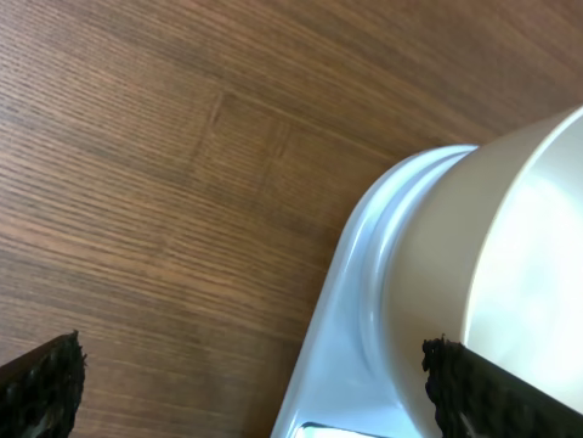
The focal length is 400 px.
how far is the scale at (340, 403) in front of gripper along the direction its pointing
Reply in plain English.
Looks like 5.9 centimeters.
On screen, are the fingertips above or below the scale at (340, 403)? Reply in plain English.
In the image, the fingertips are above the scale at (340, 403).
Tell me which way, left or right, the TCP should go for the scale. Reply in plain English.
Right!
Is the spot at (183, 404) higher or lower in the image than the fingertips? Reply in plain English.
The spot at (183, 404) is lower in the image.
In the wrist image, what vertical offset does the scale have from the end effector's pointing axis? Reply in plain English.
That's 8.9 centimeters down, gripper frame.
